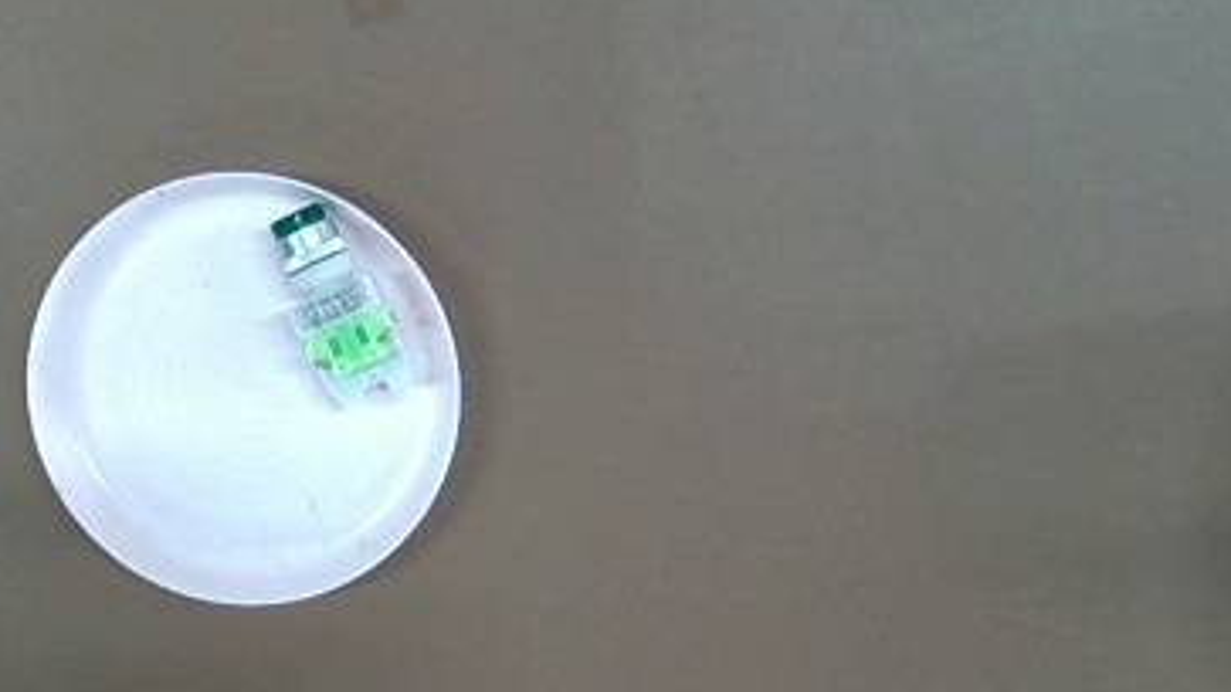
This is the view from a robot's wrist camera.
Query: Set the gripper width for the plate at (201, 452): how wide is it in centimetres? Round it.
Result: 19
